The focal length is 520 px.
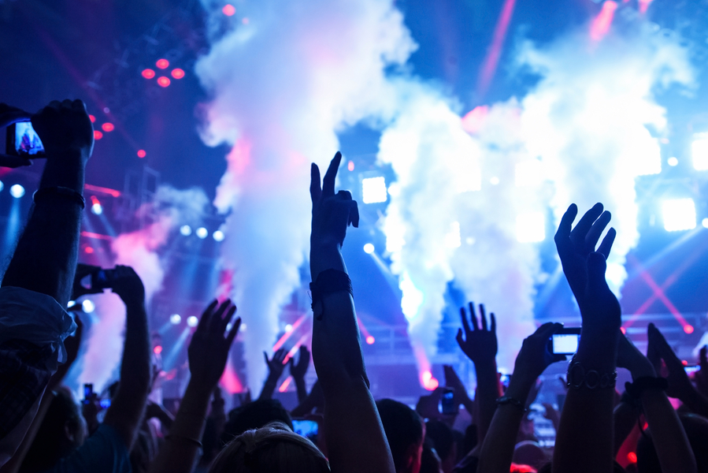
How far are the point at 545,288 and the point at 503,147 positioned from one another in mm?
5663

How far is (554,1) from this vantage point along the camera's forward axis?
1724 cm

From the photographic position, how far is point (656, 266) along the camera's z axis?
19.8m

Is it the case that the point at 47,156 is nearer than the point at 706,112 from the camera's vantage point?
Yes

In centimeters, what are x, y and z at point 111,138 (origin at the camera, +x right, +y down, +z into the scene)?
(-846, -342, 1806)

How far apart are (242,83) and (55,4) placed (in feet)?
19.1

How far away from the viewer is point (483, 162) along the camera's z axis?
19.7 meters

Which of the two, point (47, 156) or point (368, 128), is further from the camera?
point (368, 128)

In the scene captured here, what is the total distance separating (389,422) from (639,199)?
66.3 feet

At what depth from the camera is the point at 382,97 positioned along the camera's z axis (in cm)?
1990

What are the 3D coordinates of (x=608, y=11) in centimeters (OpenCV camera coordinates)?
(801, -708, 1631)

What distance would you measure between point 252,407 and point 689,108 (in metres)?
21.6

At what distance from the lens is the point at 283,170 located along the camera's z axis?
19058mm

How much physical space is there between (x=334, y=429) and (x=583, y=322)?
80cm

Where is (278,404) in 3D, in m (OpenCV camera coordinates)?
(-0.36, 0.80, 2.47)

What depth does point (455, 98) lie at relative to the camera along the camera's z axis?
20.7 metres

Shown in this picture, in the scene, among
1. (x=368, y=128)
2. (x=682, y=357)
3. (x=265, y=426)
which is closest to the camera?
(x=265, y=426)

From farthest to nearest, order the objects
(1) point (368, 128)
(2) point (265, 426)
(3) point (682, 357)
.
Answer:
(1) point (368, 128)
(3) point (682, 357)
(2) point (265, 426)

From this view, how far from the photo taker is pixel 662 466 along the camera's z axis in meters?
1.79

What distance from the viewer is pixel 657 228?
19.4m

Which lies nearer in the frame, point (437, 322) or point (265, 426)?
point (265, 426)

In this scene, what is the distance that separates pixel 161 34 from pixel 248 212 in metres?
6.86

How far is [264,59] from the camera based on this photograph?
17292mm
